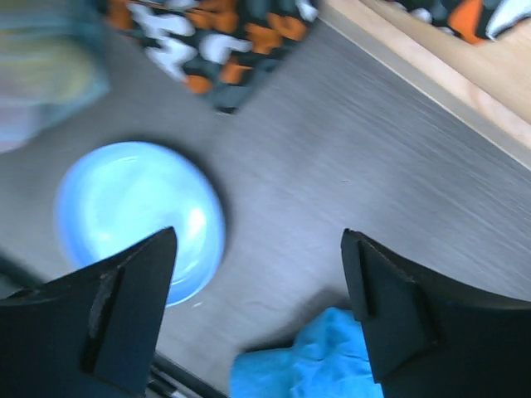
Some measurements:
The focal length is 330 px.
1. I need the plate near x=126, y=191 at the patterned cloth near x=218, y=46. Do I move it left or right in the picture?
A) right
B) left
A) right
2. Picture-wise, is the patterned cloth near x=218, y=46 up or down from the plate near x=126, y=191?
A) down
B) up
B) up
